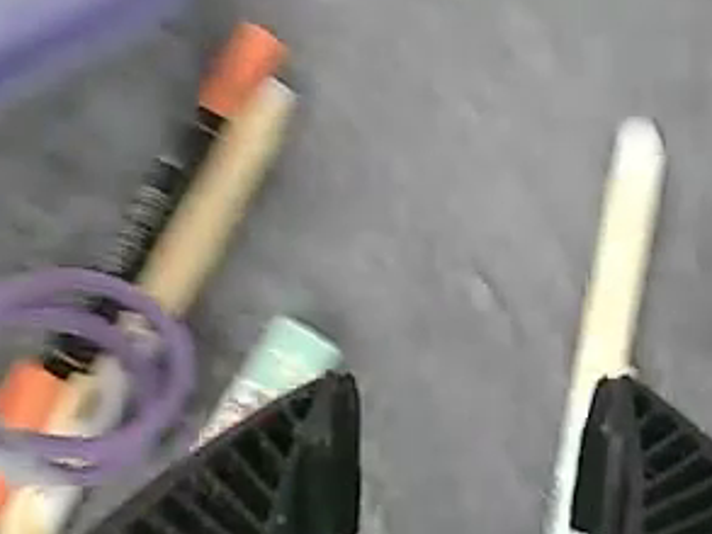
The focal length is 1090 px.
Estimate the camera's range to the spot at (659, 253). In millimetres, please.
292 millimetres

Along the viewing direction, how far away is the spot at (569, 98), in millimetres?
295 millimetres

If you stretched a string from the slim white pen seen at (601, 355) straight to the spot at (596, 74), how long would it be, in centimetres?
7.8 centimetres

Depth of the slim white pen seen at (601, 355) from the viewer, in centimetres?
28.4 centimetres

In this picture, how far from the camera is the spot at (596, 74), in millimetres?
296 millimetres

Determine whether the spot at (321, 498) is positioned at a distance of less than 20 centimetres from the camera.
Yes

